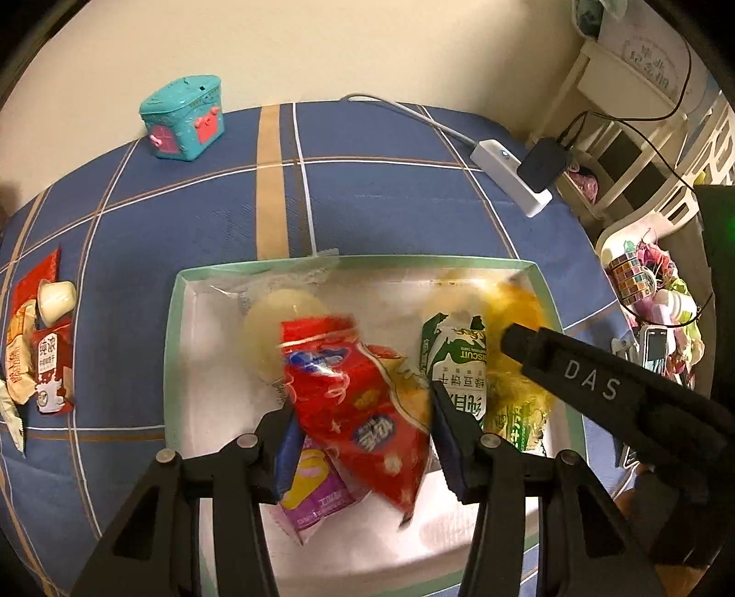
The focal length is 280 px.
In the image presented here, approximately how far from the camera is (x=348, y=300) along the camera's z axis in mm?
200

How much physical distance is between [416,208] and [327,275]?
0.12 m

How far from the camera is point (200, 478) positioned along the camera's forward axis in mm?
62

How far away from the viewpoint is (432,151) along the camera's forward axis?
299mm

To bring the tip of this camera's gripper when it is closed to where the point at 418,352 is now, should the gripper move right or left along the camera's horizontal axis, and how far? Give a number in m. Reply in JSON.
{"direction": "right", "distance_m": 0.037}

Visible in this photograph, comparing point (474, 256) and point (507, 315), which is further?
point (474, 256)

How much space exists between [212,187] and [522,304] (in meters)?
0.28

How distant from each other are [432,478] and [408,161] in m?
0.30

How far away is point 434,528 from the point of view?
0.491 feet

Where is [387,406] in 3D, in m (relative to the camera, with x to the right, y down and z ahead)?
(0.007, 0.030, 0.090)

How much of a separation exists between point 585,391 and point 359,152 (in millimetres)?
298

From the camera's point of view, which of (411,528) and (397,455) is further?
(411,528)

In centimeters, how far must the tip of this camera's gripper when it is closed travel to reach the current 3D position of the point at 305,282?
7.6

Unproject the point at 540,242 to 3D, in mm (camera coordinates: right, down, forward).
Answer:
(204, -86, 277)

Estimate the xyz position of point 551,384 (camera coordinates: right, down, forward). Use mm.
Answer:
(58, 22, 74)

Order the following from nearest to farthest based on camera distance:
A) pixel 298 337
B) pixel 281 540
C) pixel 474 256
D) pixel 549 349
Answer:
1. pixel 549 349
2. pixel 298 337
3. pixel 281 540
4. pixel 474 256

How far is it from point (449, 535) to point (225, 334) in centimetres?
21.2

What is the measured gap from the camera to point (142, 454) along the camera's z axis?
0.13 m

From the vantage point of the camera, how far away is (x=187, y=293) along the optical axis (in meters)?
0.16

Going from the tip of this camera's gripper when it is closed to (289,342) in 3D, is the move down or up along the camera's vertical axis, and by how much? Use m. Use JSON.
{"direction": "up", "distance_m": 0.025}

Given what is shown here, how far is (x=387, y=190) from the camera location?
0.25 metres

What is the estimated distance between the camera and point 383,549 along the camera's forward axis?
139mm

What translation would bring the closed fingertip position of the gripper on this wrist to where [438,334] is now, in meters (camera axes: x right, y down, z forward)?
(0.046, -0.023, 0.044)

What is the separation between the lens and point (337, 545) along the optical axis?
0.14 metres

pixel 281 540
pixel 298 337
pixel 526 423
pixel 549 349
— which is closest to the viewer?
pixel 549 349

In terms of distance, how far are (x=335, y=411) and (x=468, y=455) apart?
4.4 centimetres

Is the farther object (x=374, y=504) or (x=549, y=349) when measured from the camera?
(x=374, y=504)
